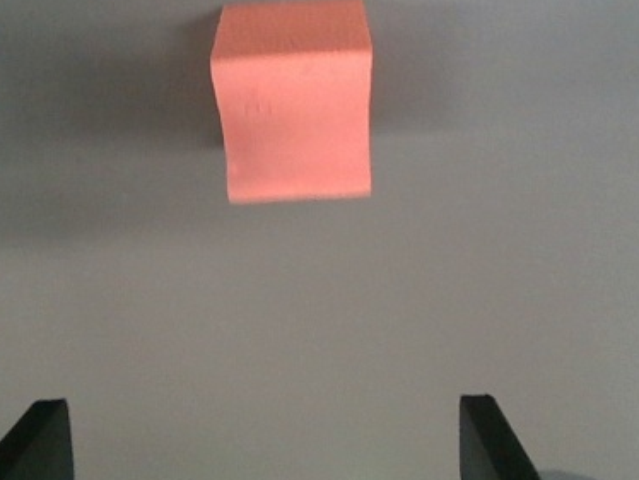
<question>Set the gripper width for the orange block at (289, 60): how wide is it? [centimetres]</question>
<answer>5 centimetres</answer>
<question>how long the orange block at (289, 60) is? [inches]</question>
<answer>3 inches</answer>
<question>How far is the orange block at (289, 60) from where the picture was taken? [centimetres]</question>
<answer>23 centimetres</answer>
